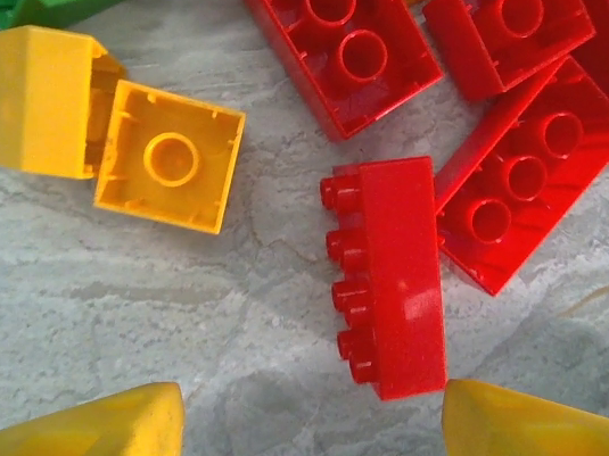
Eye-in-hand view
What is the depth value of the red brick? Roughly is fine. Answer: 11cm or so.
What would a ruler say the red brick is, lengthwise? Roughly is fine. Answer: Looks like 6cm.
